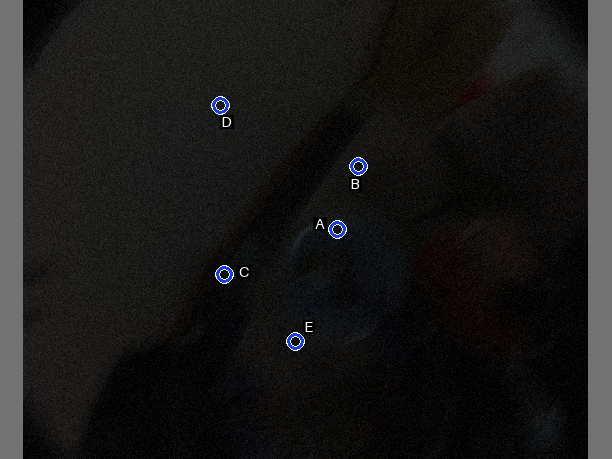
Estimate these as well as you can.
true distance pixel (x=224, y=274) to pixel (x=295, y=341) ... 297mm
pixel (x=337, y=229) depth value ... 491mm
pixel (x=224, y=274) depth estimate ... 640mm
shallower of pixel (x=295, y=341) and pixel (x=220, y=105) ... pixel (x=220, y=105)
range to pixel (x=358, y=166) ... 780mm
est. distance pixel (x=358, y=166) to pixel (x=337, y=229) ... 404mm
